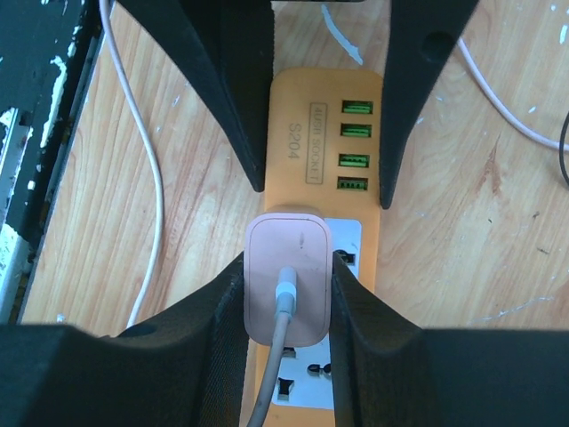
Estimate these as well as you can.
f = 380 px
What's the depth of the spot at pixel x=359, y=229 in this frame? 15.7 cm
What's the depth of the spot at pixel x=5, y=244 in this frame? 20.5 cm
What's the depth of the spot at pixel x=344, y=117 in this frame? 15.3 cm
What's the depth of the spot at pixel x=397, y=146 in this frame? 12.4 cm
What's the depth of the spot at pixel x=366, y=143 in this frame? 15.4 cm
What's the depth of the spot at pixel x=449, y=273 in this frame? 18.7 cm
